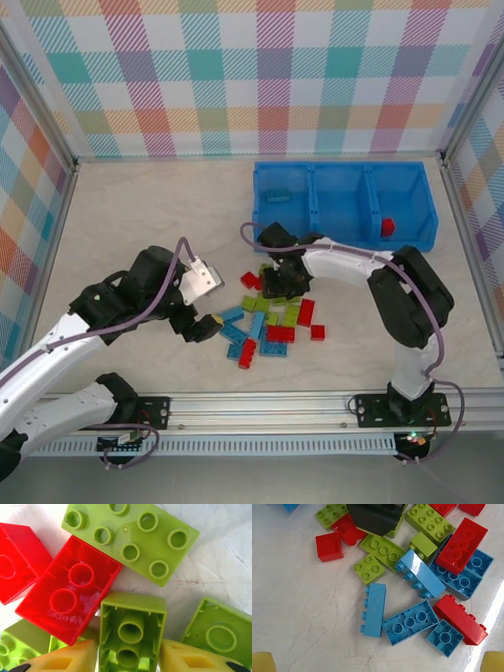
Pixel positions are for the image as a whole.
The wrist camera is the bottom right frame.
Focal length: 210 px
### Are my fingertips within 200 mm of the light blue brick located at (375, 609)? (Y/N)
Y

